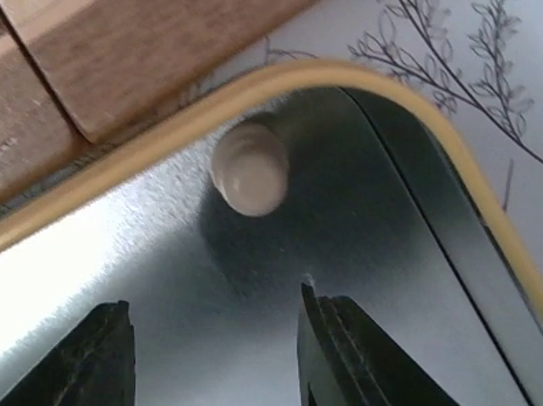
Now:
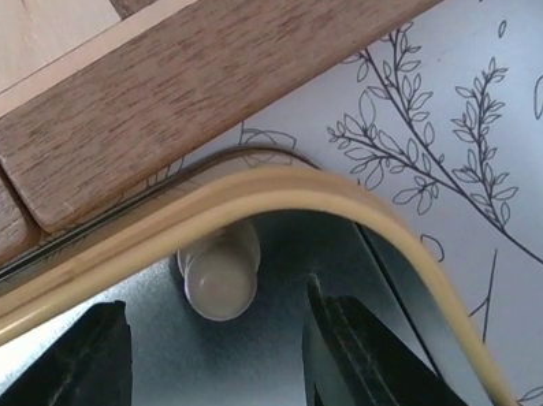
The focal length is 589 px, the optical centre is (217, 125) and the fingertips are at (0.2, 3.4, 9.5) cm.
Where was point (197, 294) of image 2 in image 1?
[231, 191]
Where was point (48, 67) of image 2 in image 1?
out of view
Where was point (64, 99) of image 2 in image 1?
[103, 14]
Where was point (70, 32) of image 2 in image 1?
out of view
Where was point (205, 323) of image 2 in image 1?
[237, 228]
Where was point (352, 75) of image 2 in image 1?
out of view
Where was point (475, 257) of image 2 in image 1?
[492, 167]
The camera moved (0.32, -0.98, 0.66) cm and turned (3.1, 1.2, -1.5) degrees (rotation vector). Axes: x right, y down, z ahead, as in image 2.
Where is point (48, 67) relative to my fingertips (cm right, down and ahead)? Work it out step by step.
Match in image 1: out of view, so can't triangulate
Estimated depth ~ 9.5 cm
Right of the camera = (x - centre x) * depth / focal length = (48 - 217) * 9.5 / 589 = -2.7 cm
Down from the camera = (y - centre y) * depth / focal length = (67 - 125) * 9.5 / 589 = -0.9 cm
Offset = (right, down, depth) - fingertips = (-2.7, -0.9, 9.5) - (0.2, 3.4, 9.5) = (-2.9, -4.3, 0.0) cm
Between the fingers? no
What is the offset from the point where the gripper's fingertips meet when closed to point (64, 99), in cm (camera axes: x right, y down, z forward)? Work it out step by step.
Match in image 1: (103, 14)
Lens distortion: small
Without the rotation = (103, 14) rotated by (-3.1, -1.2, 1.5) degrees = (94, 43)
Shift in y = 43 - 99 = -56 px
Pixels from centre = 43 - 125 = -82 px
Depth = (focal length * move down - pixels from centre * move ahead) / shift = (589 * (-0.98) - (-82) * 0.66) / (-56) = (-577.22 - (-54.12)) / (-56) = -523.1 / (-56) = 9.3 cm
Right of the camera = (x - centre x) * depth / focal length = (64 - 217) * 9.3 / 589 = -2.4 cm
Down from the camera = (y - centre y) * depth / focal length = (99 - 125) * 9.3 / 589 = -0.4 cm
Offset = (right, down, depth) - fingertips = (-2.4, -0.4, 9.3) - (0.2, 3.4, 9.5) = (-2.6, -3.8, -0.2) cm
Between the fingers? no
